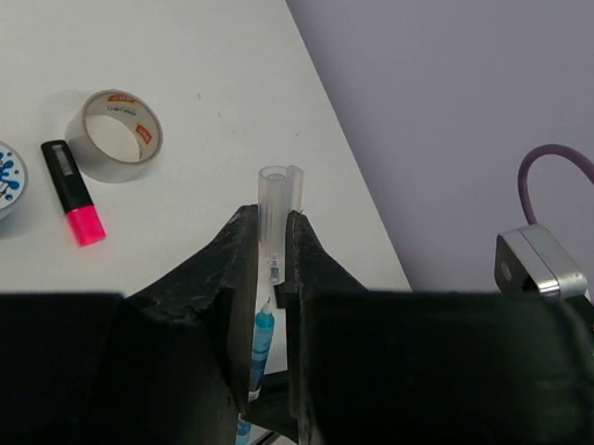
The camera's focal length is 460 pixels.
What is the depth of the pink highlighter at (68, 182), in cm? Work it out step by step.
Physical size: about 10.5 cm
Opposite edges: (51, 141), (93, 242)
Size in pixels = sqrt((93 - 51)^2 + (242 - 141)^2) = 109 px
Distance from the camera = focal length * physical size / size in pixels = 460 * 10.5 / 109 = 44.3 cm
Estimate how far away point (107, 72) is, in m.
0.520
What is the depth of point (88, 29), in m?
0.525
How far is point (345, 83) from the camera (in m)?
0.854
